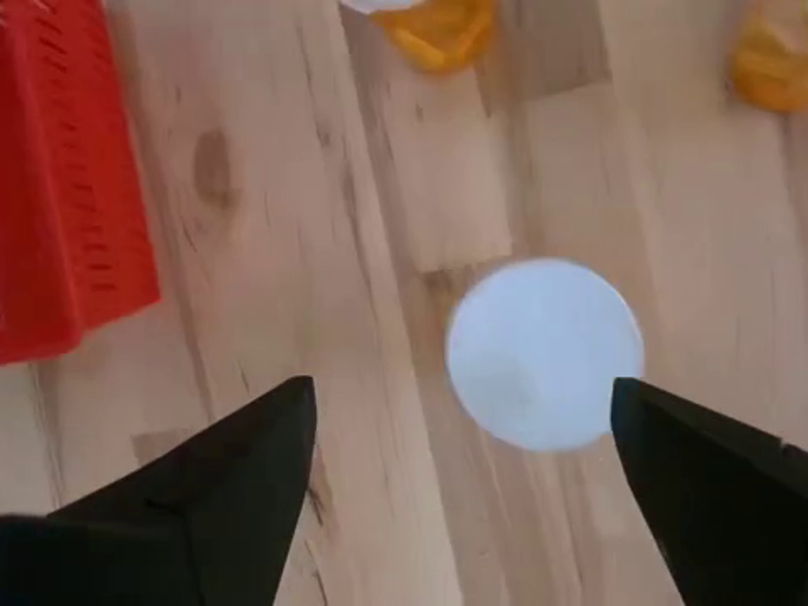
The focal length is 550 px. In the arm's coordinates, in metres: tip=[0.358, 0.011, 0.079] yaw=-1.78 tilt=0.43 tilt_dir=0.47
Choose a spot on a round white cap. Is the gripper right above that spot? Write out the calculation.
Round white cap: at (542, 330)
Spot straight below the gripper: (486, 381)
Gap right in the image ≈ 0.013 m
Gap up in the image ≈ 0.012 m
Image right, in the arm's axes = (cos(yaw), sin(yaw)) = (cos(-1.78), sin(-1.78)) = (-0.208, -0.978)
Image up, in the arm's axes = (-sin(yaw), cos(yaw)) = (0.978, -0.208)
Move = gap right × image right + gap up × image up = 0.013 × (-0.208, -0.978) + 0.012 × (0.978, -0.208) = (0.009, -0.015) m
New position = tip + move = (0.358, 0.011) + (0.009, -0.015) = (0.367, -0.004) m
Distance to move = √(0.009² + (-0.015)²) = 0.017 m
Lined up (within 0.02 m)? 0.017 < 0.02, so yes
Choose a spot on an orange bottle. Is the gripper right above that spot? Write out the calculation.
Orange bottle: at (438, 31)
Spot straight below the gripper: (486, 381)
Gap right in the image ≈ -0.023 m
Gap up in the image ≈ 0.105 m
Image right, in the arm's axes = (cos(yaw), sin(yaw)) = (cos(-1.78), sin(-1.78)) = (-0.208, -0.978)
Image up, in the arm's axes = (-sin(yaw), cos(yaw)) = (0.978, -0.208)
Move = gap right × image right + gap up × image up = -0.023 × (-0.208, -0.978) + 0.105 × (0.978, -0.208) = (0.107, 0.001) m
New position = tip + move = (0.358, 0.011) + (0.107, 0.001) = (0.465, 0.012) m
Distance to move = √(0.107² + 0.001²) = 0.107 m
Lined up (within 0.02 m)? 0.107 ≥ 0.02, so no
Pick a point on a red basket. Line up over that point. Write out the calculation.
Red basket: at (12, 249)
Spot straight below the gripper: (486, 381)
Gap right in the image ≈ -0.221 m
Gap up in the image ≈ 0.039 m
Image right, in the arm's axes = (cos(yaw), sin(yaw)) = (cos(-1.78), sin(-1.78)) = (-0.208, -0.978)
Image up, in the arm's axes = (-sin(yaw), cos(yaw)) = (0.978, -0.208)
Move = gap right × image right + gap up × image up = -0.221 × (-0.208, -0.978) + 0.039 × (0.978, -0.208) = (0.084, 0.208) m
New position = tip + move = (0.358, 0.011) + (0.084, 0.208) = (0.442, 0.219) m
Distance to move = √(0.084² + 0.208²) = 0.224 m
Already lined up (within 0.02 m)? 0.224 ≥ 0.02, so no
